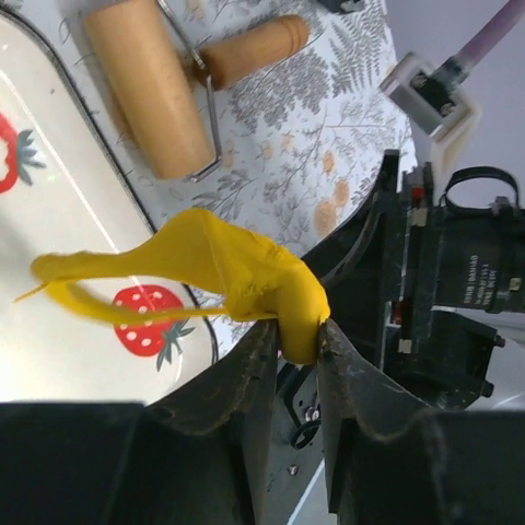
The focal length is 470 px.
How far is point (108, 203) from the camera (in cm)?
27.0
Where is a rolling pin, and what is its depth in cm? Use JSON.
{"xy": [130, 38], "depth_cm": 24.1}
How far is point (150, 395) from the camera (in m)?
0.307
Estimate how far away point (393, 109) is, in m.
0.572
